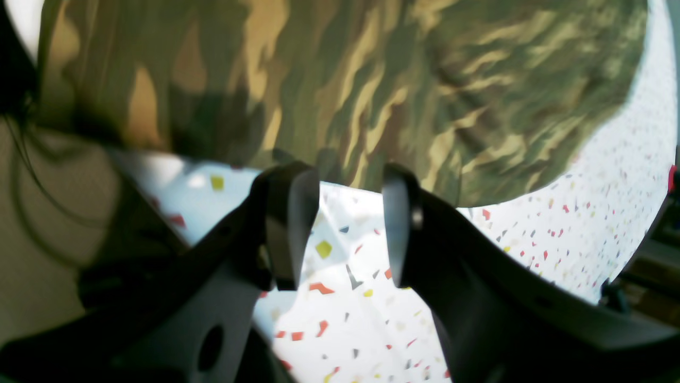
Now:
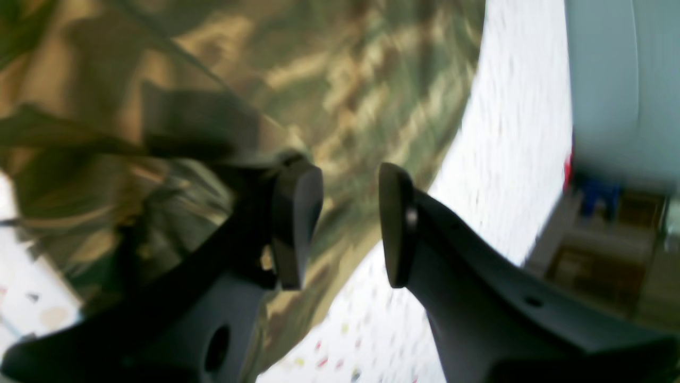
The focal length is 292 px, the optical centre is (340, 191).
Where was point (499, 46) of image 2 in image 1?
[663, 38]
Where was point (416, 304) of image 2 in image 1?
[544, 271]
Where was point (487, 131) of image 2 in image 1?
[633, 121]
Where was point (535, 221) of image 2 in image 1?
[645, 220]
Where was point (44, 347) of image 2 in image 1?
on the gripper
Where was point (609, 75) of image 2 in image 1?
out of view
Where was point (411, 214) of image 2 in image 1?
on the gripper
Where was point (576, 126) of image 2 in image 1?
out of view
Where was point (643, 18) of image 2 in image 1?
out of view
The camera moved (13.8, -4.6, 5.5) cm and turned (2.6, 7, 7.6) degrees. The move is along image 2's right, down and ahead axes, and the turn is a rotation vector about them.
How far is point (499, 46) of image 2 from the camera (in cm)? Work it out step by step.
In image 1: (663, 38)
Lens distortion: too large to triangulate
Estimated depth: about 36.3 cm
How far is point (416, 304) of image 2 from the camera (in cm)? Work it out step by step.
In image 1: (544, 271)
Lens distortion: small
With the camera's turn undone = (544, 271) rotated by (-2.6, -7, -7.6) degrees = (506, 255)
Shift in x = 506 - 416 = 90 px
Pixels from centre = 506 - 340 = 166 px
Depth = (focal length * move right - pixels from centre * move ahead) / shift = (292 * 13.8 - 166 * 5.5) / 90 = (4029.6 - 913) / 90 = 3116.6 / 90 = 34.6 cm
